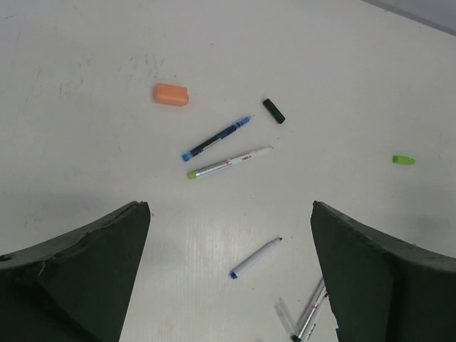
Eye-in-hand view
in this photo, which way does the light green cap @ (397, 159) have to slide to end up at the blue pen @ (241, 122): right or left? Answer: left
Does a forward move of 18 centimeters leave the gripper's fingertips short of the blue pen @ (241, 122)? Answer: yes
